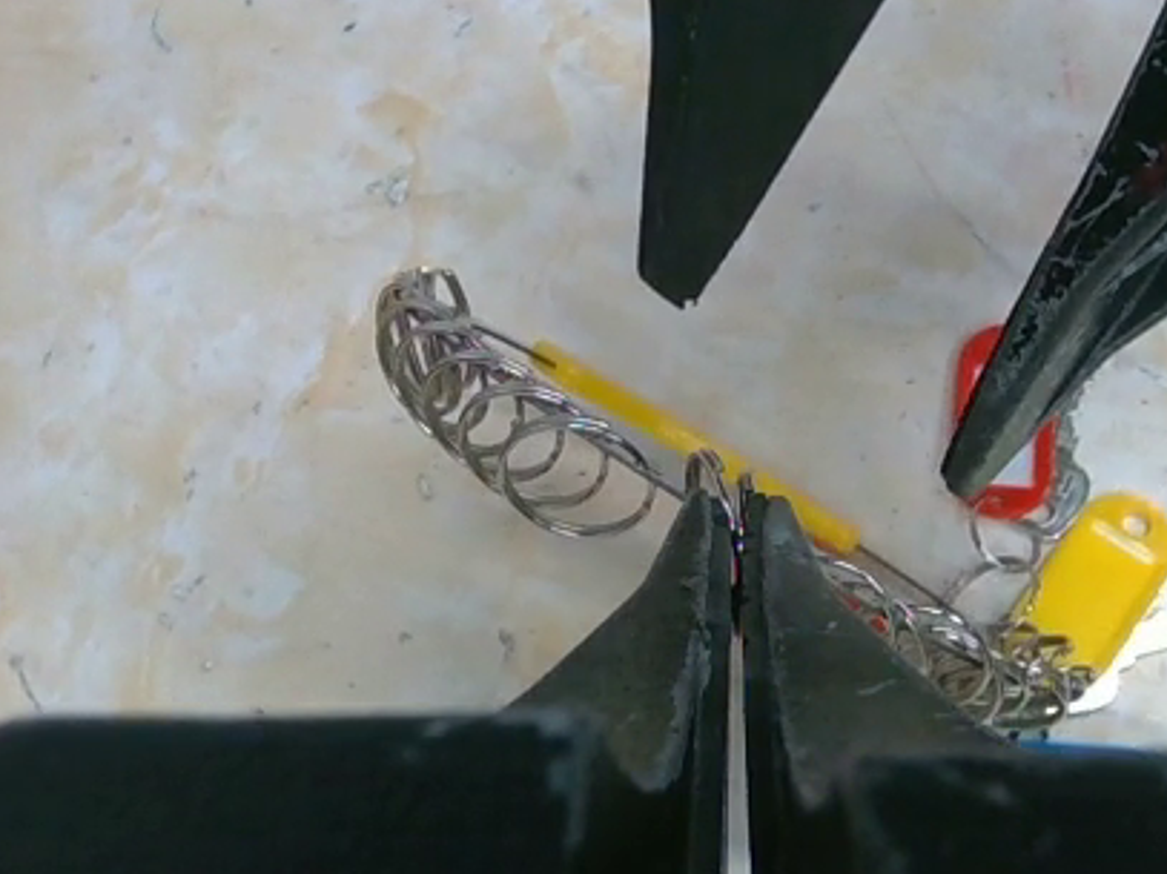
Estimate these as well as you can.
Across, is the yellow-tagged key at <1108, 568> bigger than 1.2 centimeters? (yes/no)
yes
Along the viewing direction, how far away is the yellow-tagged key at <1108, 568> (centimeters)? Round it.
That's 24 centimeters.
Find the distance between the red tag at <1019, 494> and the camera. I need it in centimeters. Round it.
Around 25 centimeters.
